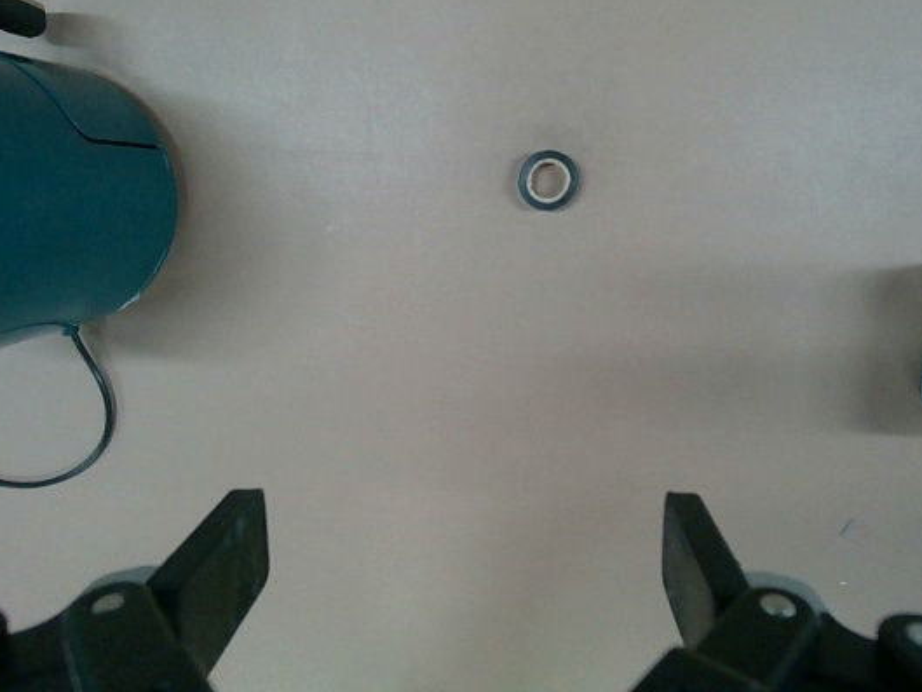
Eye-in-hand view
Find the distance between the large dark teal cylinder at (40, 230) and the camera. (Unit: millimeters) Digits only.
434
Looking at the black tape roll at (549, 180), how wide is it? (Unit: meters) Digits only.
0.054
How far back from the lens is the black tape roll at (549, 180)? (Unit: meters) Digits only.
0.608
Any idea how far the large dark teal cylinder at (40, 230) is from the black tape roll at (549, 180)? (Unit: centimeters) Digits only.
38.7
